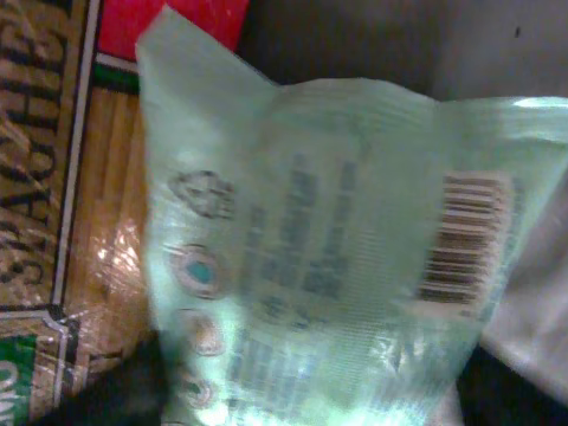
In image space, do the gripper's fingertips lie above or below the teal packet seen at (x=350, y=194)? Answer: below
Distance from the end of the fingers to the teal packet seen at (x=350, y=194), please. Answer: 4.1 centimetres
